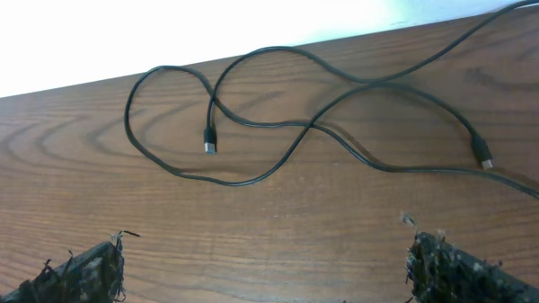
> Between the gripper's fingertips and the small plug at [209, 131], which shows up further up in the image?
The small plug at [209, 131]
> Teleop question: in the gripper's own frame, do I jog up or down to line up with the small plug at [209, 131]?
Down
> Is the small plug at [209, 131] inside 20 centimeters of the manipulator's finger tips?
No
